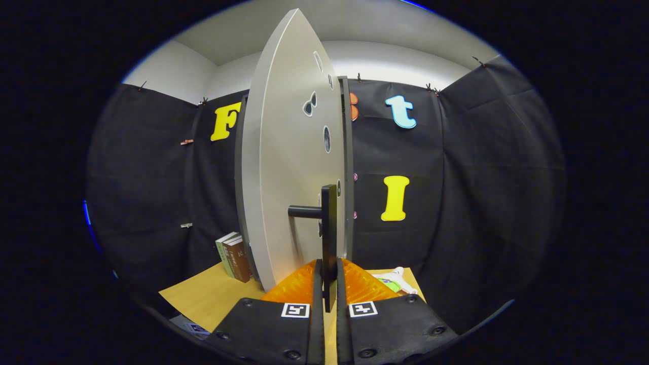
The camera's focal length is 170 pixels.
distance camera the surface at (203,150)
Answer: 76.2 cm
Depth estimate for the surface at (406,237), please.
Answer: 79.2 cm
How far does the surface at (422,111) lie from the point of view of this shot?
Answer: 73.9 cm
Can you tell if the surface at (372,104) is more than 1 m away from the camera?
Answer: No
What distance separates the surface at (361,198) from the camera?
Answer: 78.8 cm
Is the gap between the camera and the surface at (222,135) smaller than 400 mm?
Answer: No
